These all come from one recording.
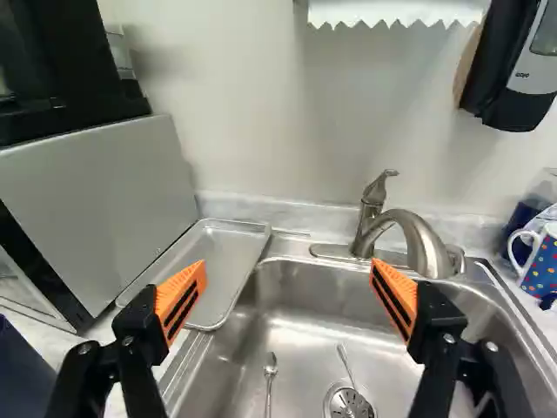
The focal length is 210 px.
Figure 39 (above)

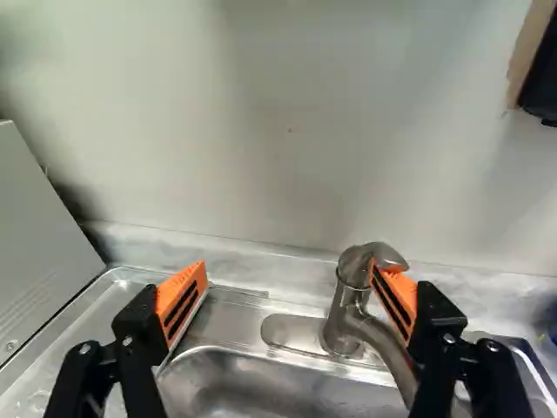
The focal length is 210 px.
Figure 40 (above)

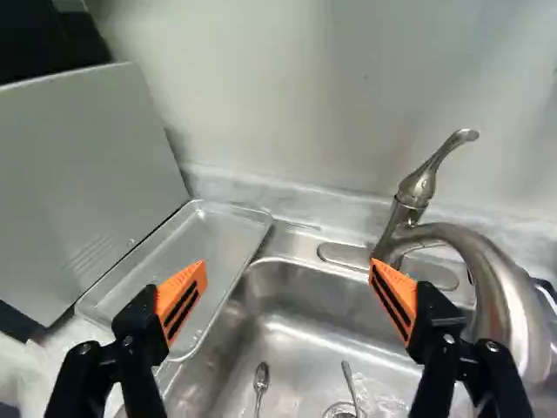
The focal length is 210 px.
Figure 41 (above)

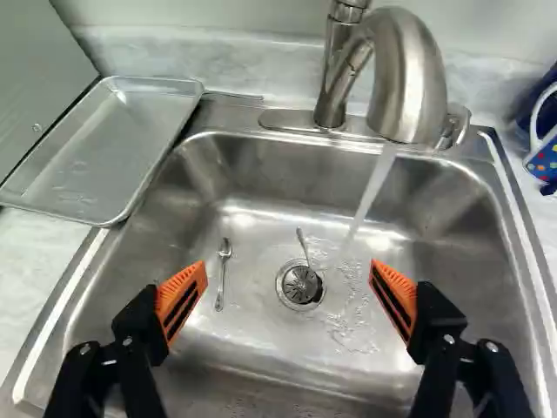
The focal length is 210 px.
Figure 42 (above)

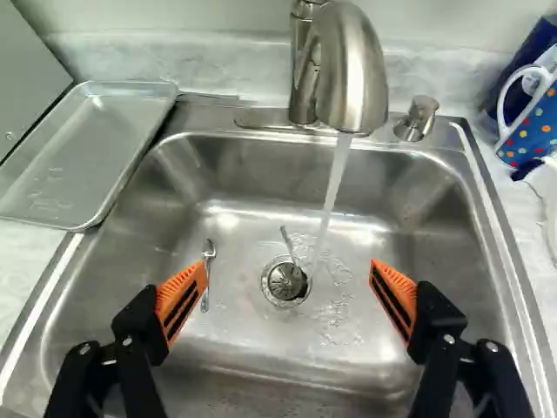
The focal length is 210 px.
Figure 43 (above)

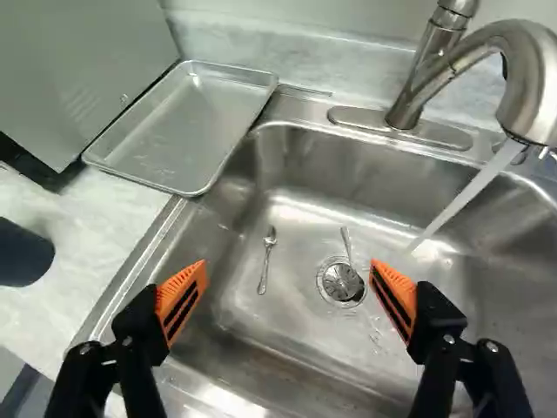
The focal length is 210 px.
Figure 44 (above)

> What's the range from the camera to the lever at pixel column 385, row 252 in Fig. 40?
about 16.9 cm
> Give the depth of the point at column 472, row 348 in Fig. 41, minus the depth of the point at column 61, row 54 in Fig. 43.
-29.4 cm
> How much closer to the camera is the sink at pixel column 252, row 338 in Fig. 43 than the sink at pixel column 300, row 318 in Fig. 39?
16.0 cm
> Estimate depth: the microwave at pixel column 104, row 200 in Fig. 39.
about 36.0 cm
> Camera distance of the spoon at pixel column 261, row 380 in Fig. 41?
about 43.9 cm
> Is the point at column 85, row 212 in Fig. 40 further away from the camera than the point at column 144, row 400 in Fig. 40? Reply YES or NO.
YES
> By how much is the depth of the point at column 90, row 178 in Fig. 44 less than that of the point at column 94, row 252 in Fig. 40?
6.0 cm
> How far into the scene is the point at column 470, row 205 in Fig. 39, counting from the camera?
about 52.2 cm
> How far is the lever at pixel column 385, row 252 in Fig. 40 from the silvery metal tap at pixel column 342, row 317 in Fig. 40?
about 14.0 cm
